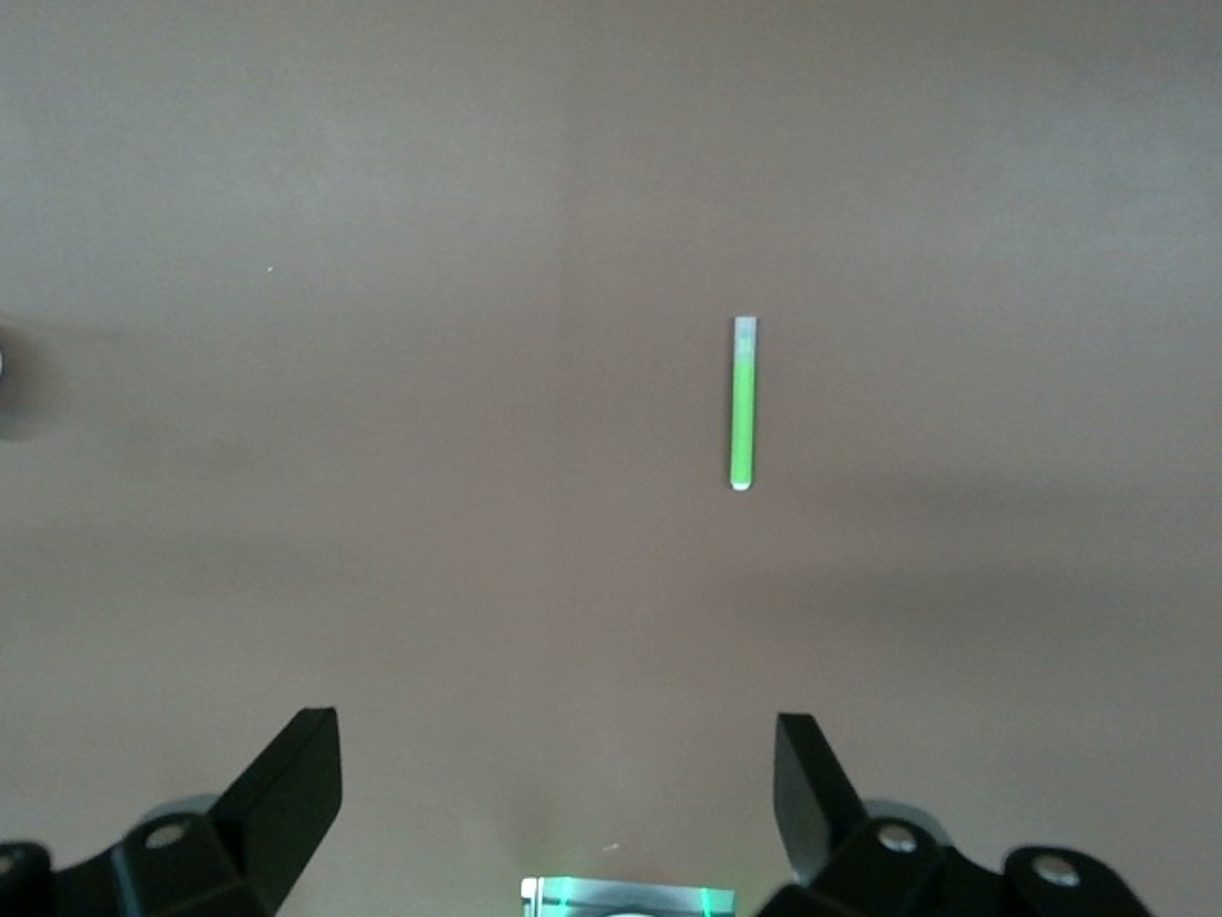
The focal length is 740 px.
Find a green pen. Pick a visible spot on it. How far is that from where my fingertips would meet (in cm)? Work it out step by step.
Where the fingertips would meet: pixel (567, 730), depth ≈ 16.4 cm
Green pen: pixel (745, 325), depth ≈ 55.4 cm
Ahead = object depth − fingertip depth = 55.4 − 16.4 = 39.0 cm
Right of the fingertips ≈ 10.8 cm
Down from the fingertips ≈ -16.1 cm
Total distance = √(ahead² + right² + down²) = √(39.0² + 10.8² + (-16.1)²) = 43.6 cm
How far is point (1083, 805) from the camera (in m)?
0.633
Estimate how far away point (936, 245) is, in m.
0.538
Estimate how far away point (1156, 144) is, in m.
0.517
